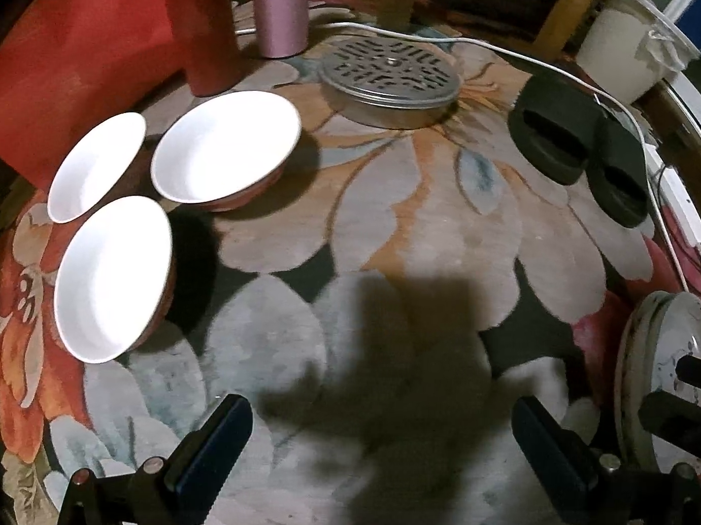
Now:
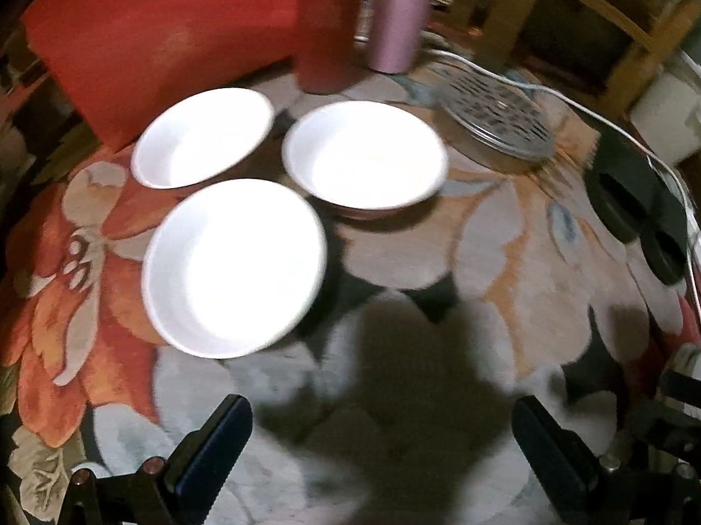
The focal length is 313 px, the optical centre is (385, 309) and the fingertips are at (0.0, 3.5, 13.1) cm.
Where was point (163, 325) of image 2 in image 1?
[67, 342]
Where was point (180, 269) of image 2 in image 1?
[83, 291]
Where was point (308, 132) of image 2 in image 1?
[174, 139]
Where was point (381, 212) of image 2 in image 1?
[232, 199]
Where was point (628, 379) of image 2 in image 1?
[578, 340]
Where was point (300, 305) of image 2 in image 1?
[154, 307]
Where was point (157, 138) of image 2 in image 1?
[66, 177]
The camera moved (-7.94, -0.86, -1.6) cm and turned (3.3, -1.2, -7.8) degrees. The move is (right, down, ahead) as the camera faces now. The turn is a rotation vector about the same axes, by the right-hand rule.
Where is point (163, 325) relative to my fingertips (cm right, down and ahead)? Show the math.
Same point in image 1: (67, 342)
Lens distortion: too large to triangulate
Estimated depth ≈ 13.8 cm
Right of the camera ≈ -12.0 cm
Down from the camera ≈ 0.9 cm
Offset = (right, down, depth) - fingertips = (-12.0, 0.9, 13.8) - (0.0, 3.5, 13.1) = (-12.0, -2.6, 0.7) cm
Would the fingertips close on that exact spot? no
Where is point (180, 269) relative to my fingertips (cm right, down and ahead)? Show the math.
Same point in image 1: (83, 291)
Lens distortion: too large to triangulate
Estimated depth ≈ 16.7 cm
Right of the camera ≈ -13.0 cm
Down from the camera ≈ -2.5 cm
Offset = (right, down, depth) - fingertips = (-13.0, -2.5, 16.7) - (0.0, 3.5, 13.1) = (-13.0, -6.0, 3.6) cm
Would the fingertips close on that exact spot? no
